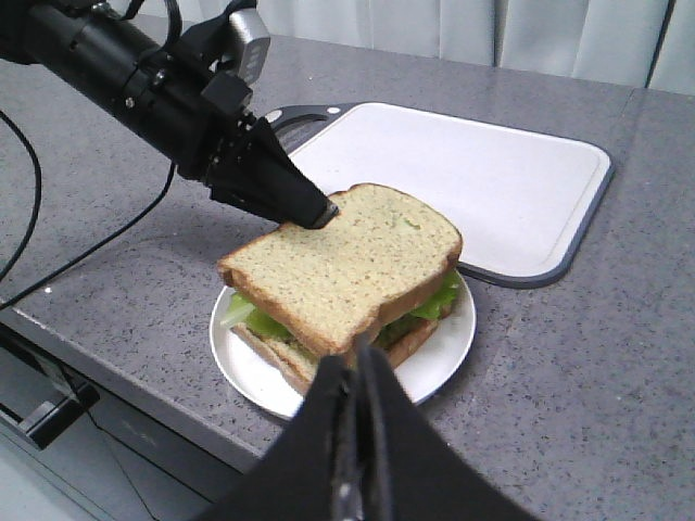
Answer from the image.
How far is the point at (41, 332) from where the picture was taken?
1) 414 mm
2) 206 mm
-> 1
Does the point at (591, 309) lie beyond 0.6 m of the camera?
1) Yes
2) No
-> 2
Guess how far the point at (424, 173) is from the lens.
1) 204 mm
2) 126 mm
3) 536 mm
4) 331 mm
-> 3
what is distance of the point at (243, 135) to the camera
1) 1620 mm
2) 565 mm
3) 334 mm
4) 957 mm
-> 3
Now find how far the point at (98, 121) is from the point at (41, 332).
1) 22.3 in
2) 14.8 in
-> 2
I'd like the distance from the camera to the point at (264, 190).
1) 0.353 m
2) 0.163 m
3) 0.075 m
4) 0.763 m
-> 1
